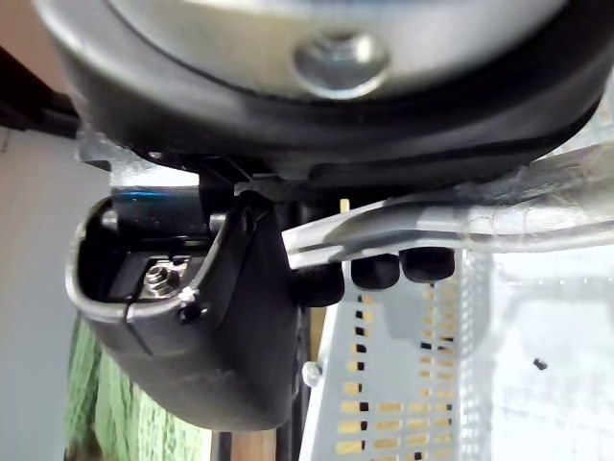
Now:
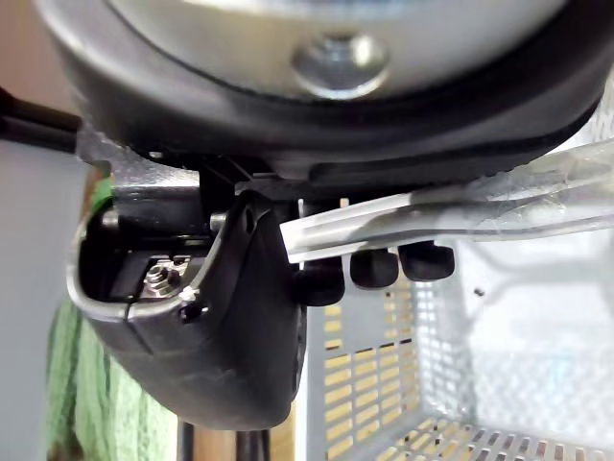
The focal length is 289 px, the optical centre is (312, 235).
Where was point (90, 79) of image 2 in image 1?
on the gripper
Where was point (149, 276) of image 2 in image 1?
on the gripper
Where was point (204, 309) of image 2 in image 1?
on the gripper
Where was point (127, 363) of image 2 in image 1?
on the gripper
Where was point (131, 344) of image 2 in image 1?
on the gripper
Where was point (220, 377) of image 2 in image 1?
on the gripper
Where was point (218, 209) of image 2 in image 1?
on the gripper
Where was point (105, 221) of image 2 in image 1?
on the gripper
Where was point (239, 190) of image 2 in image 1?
on the gripper
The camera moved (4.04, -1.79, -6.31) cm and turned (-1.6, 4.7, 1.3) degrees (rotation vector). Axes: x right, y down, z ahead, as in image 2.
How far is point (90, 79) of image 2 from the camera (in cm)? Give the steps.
Same point in image 1: it moves with the camera, so can't triangulate
Depth ≈ 4.6 cm
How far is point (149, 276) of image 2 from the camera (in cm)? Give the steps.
Same point in image 1: it moves with the camera, so can't triangulate
Depth ≈ 5.7 cm
